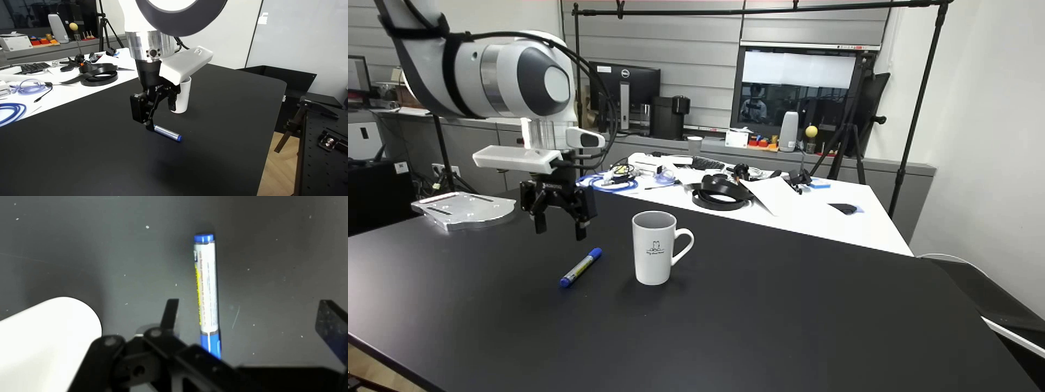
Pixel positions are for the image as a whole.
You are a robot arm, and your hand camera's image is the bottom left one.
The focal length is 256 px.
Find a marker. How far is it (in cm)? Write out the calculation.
Position in the image: (207, 287)
Endpoints: (197, 297), (218, 295)
Span in pixels = sqrt((218 - 197)^2 + (297 - 295)^2) = 21 px
Real span: about 1.9 cm
Distance = focal length * real span / span in pixels = 256 * 1.9 / 21 = 23.2 cm
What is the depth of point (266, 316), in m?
0.251
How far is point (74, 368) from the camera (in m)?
0.204
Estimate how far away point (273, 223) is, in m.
0.227
